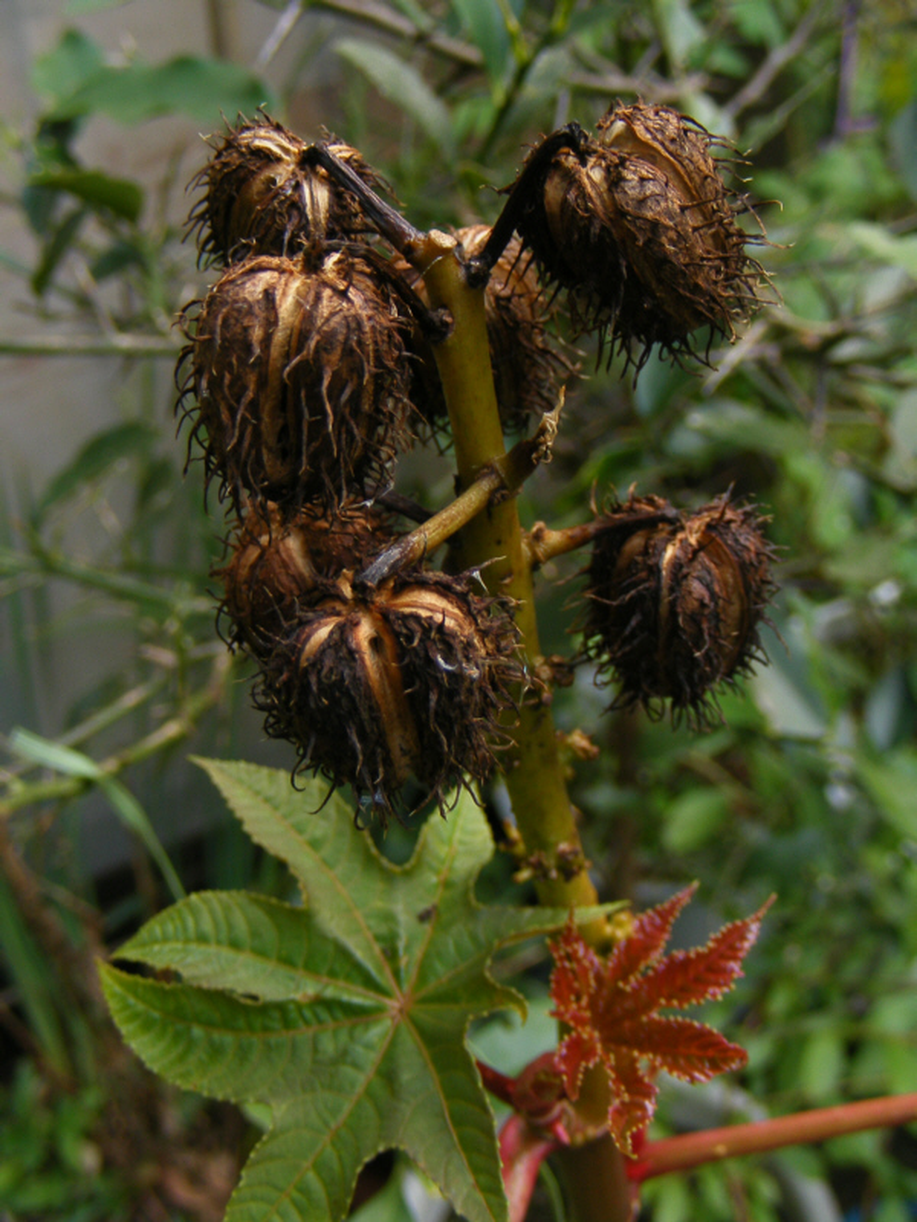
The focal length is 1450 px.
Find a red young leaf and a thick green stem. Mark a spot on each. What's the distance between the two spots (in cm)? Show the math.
Red young leaf: at (633, 1005), depth ≈ 15.2 cm
Thick green stem: at (503, 575), depth ≈ 13.9 cm
Offset in the image plane ≈ 4.7 cm
Depth offset = 15.2 - 13.9 = 1.3 cm
Total distance = sqrt(offset in the image plane^2 + depth offset^2) = sqrt(4.7^2 + 1.3^2) = 4.9 cm
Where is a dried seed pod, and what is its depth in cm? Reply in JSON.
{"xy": [393, 685], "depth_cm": 12.9}
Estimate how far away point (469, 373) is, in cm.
13.3
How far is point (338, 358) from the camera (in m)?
0.124
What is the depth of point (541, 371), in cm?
15.0
